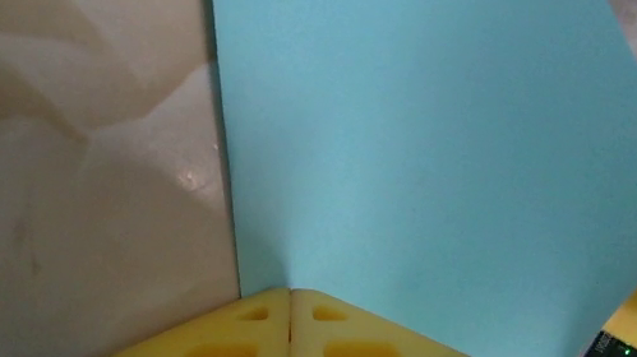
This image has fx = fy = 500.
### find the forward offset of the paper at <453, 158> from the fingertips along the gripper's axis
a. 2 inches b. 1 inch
b.

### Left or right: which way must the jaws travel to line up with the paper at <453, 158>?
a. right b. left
a.

